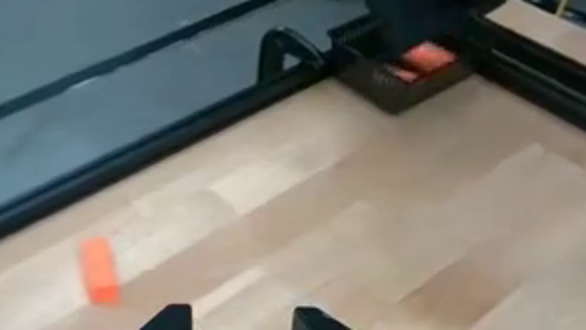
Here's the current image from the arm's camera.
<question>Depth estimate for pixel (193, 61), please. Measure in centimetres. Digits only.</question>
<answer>222.2</answer>
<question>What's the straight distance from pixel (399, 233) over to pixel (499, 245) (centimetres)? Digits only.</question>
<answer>8.2</answer>
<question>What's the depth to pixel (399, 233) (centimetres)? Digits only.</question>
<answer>56.6</answer>
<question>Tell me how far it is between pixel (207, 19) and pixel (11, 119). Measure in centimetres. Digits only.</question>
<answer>86.0</answer>
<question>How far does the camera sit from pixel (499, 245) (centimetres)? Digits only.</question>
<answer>57.0</answer>
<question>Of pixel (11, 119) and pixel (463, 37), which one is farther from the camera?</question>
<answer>pixel (11, 119)</answer>
